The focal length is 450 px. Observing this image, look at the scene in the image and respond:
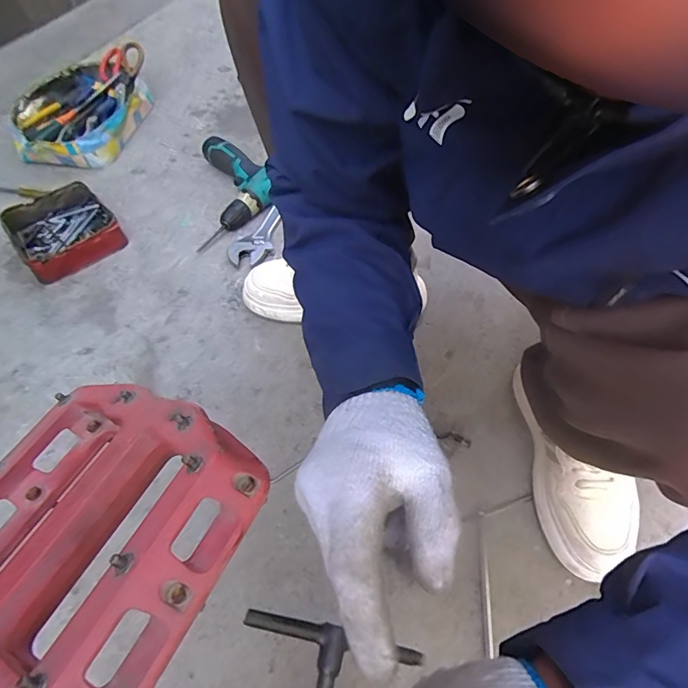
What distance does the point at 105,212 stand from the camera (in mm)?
803

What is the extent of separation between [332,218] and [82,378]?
502 millimetres

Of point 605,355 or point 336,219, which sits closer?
point 605,355

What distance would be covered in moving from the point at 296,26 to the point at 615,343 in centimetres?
26.2

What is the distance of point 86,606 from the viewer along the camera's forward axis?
0.12m

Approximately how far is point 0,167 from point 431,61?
1030 millimetres

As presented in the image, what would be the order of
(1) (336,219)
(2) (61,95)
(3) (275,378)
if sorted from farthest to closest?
(2) (61,95) → (3) (275,378) → (1) (336,219)

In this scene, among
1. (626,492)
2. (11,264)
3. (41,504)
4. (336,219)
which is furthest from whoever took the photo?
(11,264)

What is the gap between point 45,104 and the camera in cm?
91.4

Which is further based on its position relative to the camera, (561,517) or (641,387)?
(561,517)

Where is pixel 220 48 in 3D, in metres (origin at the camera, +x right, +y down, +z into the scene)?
(-0.321, -0.771, 1.175)

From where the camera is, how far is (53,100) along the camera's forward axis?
92.3 cm

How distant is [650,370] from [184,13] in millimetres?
1533

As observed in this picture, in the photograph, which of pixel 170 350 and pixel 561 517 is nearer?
pixel 561 517

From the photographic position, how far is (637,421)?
8.88 inches

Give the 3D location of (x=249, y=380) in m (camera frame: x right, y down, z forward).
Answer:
(-0.135, 0.052, 0.652)

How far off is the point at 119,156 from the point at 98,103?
0.13m

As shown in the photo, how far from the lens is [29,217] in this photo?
0.79 m

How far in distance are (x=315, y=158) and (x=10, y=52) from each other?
125.5 cm

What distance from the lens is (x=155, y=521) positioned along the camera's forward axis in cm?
13.6

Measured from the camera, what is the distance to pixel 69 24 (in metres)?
1.25

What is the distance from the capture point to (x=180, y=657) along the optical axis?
46.9 centimetres

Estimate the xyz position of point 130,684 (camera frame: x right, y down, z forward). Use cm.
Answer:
(-5.4, 8.6, 11.7)
